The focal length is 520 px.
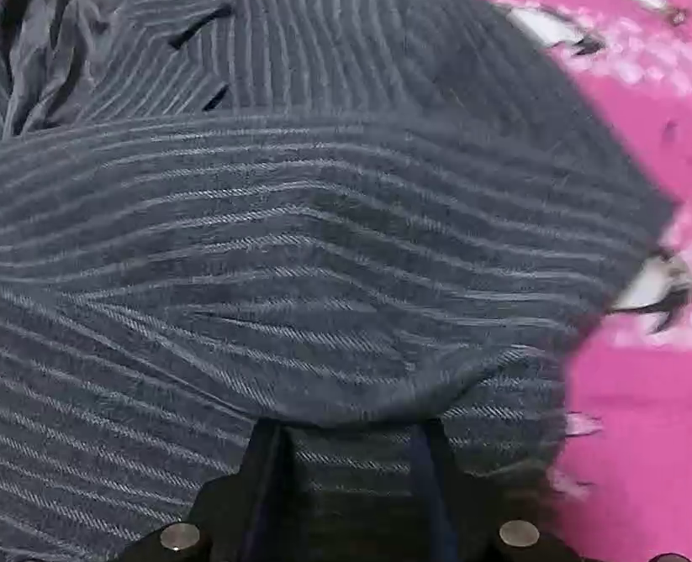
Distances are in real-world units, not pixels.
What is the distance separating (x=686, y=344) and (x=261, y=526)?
15.4 cm

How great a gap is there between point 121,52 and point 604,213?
0.219 meters

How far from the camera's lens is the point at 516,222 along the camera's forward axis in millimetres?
146

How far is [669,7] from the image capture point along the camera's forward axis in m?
0.257

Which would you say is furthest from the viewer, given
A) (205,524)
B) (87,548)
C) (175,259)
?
(175,259)

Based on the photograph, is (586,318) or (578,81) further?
(578,81)

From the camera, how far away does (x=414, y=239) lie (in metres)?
0.139

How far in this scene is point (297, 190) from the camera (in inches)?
5.20

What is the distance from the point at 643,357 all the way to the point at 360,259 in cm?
10.3

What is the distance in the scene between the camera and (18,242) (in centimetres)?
14.3

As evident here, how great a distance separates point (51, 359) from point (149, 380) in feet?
0.098

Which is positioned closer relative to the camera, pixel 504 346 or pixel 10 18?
pixel 504 346

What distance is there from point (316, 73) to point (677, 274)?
15.6cm

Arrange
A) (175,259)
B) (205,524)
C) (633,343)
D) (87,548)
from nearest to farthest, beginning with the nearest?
(205,524) → (87,548) → (175,259) → (633,343)

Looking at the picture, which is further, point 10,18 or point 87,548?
point 10,18

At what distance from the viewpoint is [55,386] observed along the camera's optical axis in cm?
12.1

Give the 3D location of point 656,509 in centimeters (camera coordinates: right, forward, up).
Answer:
(9.5, 12.6, -6.8)

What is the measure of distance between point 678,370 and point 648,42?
0.190 m

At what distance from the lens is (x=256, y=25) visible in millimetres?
207

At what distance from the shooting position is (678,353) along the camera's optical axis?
0.500 ft

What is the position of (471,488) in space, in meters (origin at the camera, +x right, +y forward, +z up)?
(0.023, 0.089, -0.038)

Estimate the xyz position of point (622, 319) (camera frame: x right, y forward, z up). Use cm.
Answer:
(9.5, 16.0, -1.3)

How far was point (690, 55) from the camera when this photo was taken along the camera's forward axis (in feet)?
0.752
